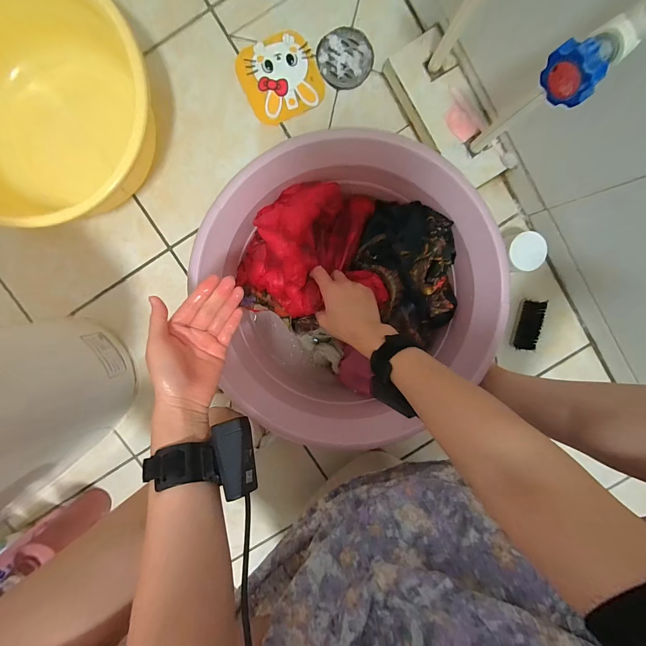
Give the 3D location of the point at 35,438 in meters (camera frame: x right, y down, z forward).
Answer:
(-0.423, 0.170, 0.463)

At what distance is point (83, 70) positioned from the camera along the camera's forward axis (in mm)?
566

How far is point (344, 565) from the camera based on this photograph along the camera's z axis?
352mm

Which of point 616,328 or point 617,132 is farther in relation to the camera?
point 616,328

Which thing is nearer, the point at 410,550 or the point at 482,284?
the point at 410,550

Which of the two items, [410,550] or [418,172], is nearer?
[410,550]

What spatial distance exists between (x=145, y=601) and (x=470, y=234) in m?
0.542

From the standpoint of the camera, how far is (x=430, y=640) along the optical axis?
0.295 metres

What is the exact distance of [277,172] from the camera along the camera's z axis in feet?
1.500

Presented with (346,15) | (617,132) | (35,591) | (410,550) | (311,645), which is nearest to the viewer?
(35,591)

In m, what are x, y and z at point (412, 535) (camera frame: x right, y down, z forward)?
(0.103, 0.246, 0.366)

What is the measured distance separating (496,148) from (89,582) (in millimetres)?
813

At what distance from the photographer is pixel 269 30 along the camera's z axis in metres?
0.575

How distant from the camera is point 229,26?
1.881 feet

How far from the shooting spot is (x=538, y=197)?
56.8 cm

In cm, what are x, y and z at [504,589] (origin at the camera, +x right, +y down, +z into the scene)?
(17.7, 26.0, 30.7)

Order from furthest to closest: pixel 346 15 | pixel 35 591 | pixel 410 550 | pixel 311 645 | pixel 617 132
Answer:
pixel 346 15 → pixel 617 132 → pixel 410 550 → pixel 311 645 → pixel 35 591

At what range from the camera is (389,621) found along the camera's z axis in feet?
1.003

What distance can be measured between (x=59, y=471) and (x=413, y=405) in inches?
30.73

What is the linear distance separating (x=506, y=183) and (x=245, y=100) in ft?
1.707

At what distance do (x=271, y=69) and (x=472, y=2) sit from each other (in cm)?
34.1

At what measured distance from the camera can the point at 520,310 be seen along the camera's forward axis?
0.640 metres

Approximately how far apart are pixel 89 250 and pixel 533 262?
2.749ft
